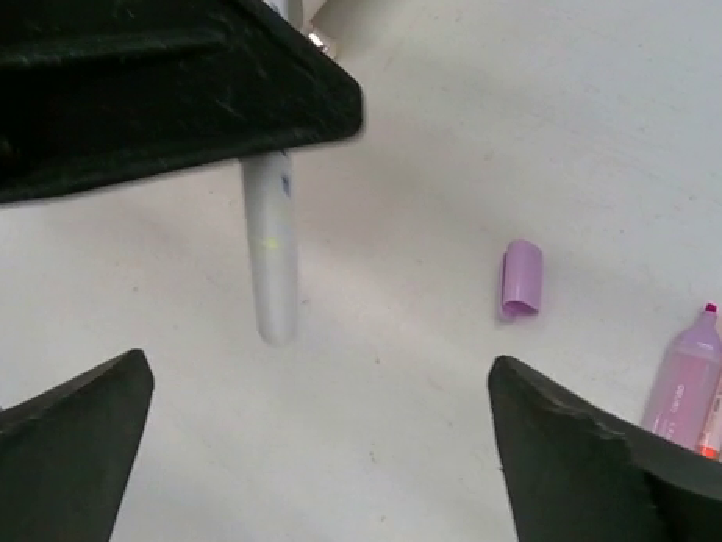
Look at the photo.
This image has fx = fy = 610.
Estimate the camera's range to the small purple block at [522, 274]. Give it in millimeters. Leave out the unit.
336

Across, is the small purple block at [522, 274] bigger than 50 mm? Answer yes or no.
no

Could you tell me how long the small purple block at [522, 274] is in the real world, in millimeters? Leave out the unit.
41

